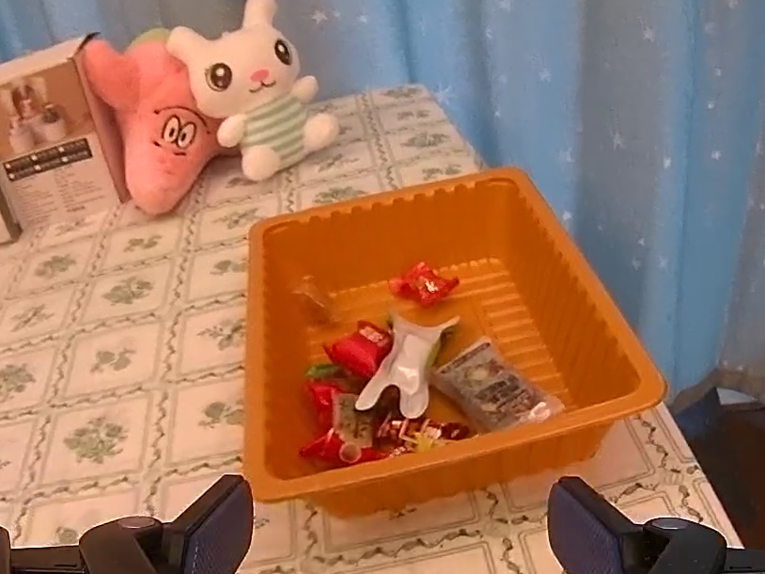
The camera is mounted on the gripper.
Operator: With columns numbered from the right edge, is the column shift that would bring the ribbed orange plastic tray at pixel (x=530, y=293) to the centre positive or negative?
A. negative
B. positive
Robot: B
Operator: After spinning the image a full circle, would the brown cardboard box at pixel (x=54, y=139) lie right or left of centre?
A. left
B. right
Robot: A
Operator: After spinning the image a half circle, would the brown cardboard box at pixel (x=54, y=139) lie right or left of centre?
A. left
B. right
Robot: B
